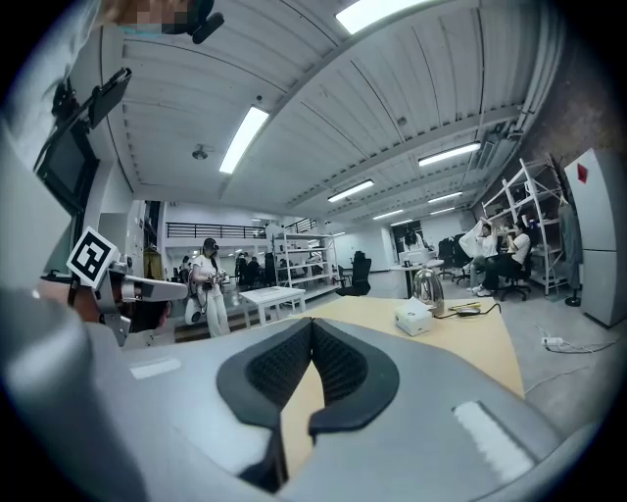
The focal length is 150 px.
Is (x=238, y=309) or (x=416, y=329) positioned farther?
(x=238, y=309)

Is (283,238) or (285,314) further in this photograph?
(283,238)

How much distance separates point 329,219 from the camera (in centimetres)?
536.5

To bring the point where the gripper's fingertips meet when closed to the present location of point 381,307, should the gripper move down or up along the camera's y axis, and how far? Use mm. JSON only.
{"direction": "down", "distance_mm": 314}

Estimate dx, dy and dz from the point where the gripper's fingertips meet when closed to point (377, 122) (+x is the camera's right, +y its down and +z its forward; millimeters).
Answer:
(928, -1851, 1566)

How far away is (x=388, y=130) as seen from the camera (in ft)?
6.006

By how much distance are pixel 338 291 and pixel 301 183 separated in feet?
8.277

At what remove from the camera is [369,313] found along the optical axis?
0.748 m

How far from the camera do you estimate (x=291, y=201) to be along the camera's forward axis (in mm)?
4189

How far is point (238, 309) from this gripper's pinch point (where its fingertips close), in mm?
3699

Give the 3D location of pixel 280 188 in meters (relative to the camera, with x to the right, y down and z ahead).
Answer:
(-0.809, -1.382, 3.387)

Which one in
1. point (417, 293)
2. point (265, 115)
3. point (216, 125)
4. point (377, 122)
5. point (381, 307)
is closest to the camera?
point (417, 293)

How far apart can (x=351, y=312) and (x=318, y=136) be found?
2.336m

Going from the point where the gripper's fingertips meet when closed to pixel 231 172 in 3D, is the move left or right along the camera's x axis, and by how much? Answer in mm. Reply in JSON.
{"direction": "left", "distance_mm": 1210}

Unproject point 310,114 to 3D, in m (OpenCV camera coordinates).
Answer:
(-0.053, -1.683, 1.517)

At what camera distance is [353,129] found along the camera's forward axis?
1838 millimetres

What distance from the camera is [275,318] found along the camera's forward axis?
9.028 feet

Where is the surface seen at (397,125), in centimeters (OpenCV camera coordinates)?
(126.2, -183.8, 169.3)

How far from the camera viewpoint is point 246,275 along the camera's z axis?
4.383 meters

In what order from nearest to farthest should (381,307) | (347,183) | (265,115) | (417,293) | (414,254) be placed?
(417,293) → (381,307) → (265,115) → (414,254) → (347,183)

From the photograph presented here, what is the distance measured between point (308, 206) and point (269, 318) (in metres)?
3.451

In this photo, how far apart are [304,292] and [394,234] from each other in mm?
4745

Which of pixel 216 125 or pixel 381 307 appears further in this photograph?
pixel 216 125

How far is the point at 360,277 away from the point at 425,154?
9.667 feet

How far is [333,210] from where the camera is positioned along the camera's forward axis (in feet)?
17.366

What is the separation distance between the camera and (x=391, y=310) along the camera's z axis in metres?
0.723

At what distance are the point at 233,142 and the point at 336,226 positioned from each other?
4829mm
